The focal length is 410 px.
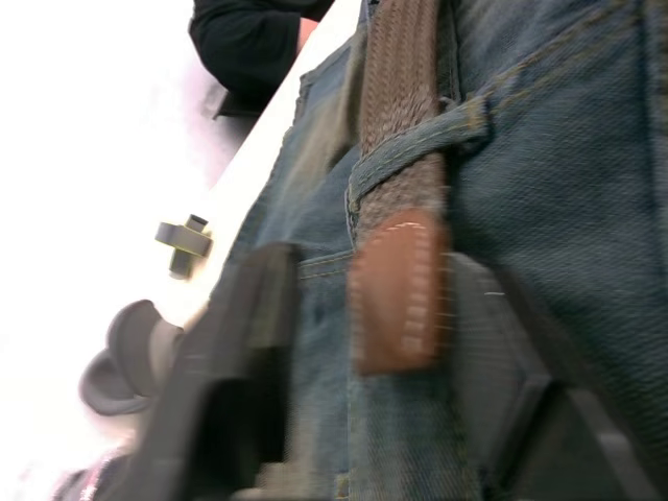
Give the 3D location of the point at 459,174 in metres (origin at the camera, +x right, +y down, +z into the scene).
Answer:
(0.032, -0.019, 0.103)

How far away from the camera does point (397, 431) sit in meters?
0.095

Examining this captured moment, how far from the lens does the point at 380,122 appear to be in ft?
0.417

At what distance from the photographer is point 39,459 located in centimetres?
48.7

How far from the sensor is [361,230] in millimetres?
116

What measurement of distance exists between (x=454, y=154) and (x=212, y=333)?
75mm

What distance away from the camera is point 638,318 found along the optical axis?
6.9cm

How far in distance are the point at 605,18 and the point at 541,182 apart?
0.037 meters

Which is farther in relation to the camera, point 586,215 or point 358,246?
point 358,246

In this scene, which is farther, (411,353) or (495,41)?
(495,41)

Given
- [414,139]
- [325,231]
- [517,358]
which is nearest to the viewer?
[517,358]

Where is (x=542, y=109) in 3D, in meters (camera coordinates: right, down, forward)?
(0.045, -0.030, 0.088)

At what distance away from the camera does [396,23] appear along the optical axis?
0.484ft

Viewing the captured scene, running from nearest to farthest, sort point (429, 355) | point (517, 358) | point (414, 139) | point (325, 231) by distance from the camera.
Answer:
point (517, 358), point (429, 355), point (414, 139), point (325, 231)

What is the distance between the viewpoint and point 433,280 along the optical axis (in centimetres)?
8.7

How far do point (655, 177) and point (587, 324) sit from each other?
0.095 feet

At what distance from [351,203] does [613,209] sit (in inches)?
2.74

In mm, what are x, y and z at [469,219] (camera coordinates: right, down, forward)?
(33, -7, 98)

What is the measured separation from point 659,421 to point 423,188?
2.54 inches

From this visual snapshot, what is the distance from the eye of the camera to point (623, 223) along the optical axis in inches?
2.97

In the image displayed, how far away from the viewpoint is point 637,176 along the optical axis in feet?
0.246

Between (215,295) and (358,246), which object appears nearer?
(215,295)

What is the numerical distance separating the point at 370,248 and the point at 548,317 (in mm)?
44
